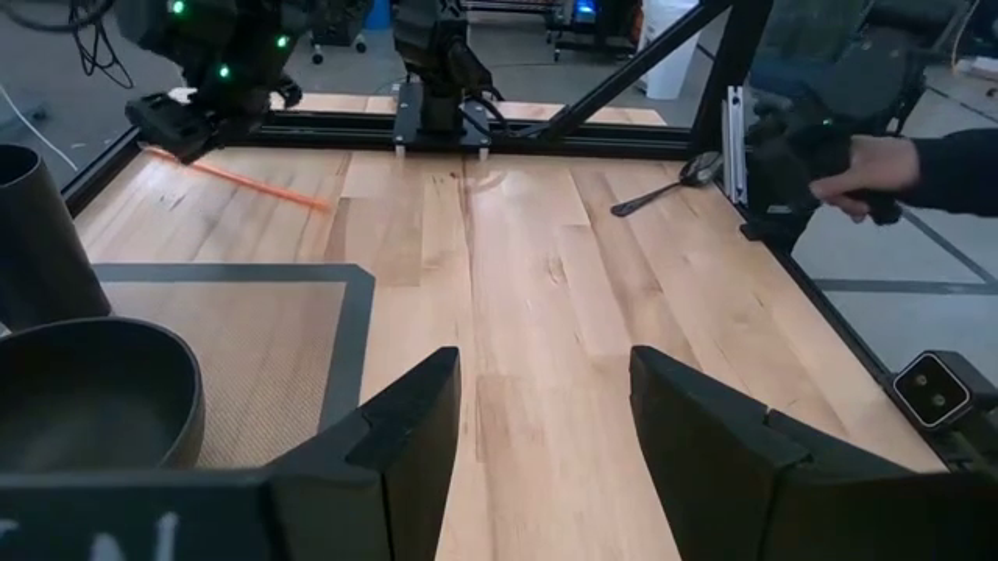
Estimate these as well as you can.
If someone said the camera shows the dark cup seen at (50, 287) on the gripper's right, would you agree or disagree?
Disagree.
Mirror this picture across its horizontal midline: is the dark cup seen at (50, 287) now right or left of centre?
Left.
